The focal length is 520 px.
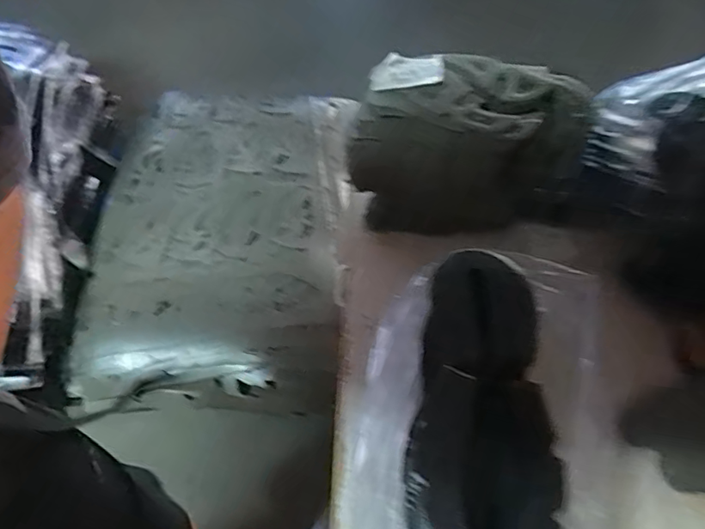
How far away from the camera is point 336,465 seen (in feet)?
1.624

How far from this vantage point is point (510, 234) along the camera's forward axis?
618 millimetres

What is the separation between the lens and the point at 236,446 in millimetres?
1276

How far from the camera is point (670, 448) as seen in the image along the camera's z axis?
46.0 centimetres

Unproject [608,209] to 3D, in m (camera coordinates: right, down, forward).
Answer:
(0.272, -0.058, 0.557)

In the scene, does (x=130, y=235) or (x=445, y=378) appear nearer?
(x=445, y=378)

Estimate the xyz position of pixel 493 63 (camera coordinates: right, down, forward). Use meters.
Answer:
(0.148, -0.212, 0.549)

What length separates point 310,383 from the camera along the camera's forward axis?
1.109 meters

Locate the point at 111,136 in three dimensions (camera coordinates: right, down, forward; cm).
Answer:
(-71.2, -38.0, 154.5)

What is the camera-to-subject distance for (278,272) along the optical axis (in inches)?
47.76

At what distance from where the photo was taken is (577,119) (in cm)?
52.2

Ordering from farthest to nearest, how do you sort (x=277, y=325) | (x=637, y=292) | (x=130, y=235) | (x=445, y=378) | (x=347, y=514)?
1. (x=130, y=235)
2. (x=277, y=325)
3. (x=637, y=292)
4. (x=347, y=514)
5. (x=445, y=378)

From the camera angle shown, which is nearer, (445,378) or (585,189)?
(445,378)

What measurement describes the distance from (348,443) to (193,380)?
747 millimetres

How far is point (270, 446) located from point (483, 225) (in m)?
0.895

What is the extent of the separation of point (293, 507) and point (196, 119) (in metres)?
1.086

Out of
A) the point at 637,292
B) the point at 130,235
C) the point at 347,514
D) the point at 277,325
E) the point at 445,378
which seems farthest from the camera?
the point at 130,235

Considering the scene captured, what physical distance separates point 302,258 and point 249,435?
0.455 m

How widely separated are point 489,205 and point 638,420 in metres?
0.256

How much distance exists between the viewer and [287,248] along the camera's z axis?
4.096 ft

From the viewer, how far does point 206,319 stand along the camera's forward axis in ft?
3.805

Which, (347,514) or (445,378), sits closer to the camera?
(445,378)

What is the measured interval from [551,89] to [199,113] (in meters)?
1.268
